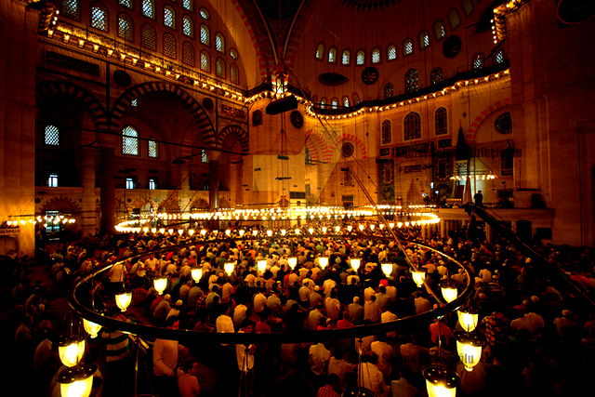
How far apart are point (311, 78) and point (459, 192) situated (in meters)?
13.5

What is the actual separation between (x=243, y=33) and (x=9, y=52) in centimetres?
1204

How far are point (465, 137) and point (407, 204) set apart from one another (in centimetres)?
570

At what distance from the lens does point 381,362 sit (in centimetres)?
359

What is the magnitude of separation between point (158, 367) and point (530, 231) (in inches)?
457

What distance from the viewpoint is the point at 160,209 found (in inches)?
763

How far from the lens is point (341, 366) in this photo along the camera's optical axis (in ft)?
11.2

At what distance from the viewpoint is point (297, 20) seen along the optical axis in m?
16.0

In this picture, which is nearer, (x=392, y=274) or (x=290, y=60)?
(x=392, y=274)

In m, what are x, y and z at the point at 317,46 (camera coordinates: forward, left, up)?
(22.52, -1.51, 11.54)

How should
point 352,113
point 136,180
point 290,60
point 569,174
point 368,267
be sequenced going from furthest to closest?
point 352,113 > point 136,180 > point 290,60 > point 569,174 > point 368,267

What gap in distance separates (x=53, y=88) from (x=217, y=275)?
12486 mm

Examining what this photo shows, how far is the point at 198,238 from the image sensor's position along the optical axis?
1066 centimetres

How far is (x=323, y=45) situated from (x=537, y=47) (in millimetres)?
15884

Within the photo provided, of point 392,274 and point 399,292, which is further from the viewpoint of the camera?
point 392,274

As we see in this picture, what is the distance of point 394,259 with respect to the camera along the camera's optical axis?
8.05 meters

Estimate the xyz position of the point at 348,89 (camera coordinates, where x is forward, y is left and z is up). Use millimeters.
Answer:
(24359, -4148, 8904)

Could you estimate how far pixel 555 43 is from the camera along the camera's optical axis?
9.19 m

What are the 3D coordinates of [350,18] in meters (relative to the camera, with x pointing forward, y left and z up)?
(22.38, -4.02, 13.56)

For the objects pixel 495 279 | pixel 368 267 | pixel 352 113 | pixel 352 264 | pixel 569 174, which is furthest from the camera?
pixel 352 113

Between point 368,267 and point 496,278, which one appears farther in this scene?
point 368,267

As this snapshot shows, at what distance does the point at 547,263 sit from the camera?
1.47 metres

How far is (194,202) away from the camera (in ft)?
74.5
